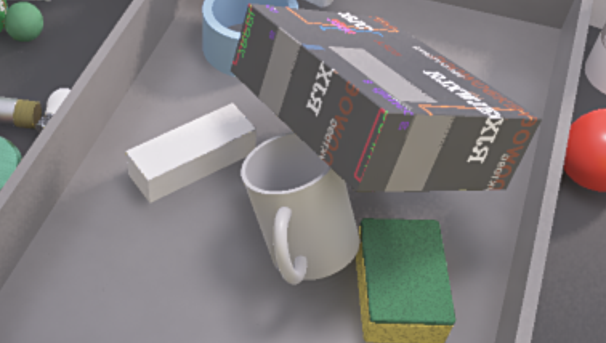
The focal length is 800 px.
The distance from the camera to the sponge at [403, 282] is 62.4 cm.
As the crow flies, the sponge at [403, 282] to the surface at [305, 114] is 14.9 cm.
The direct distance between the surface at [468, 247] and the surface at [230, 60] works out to 28.9 cm.
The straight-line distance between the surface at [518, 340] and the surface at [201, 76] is 40.8 cm.
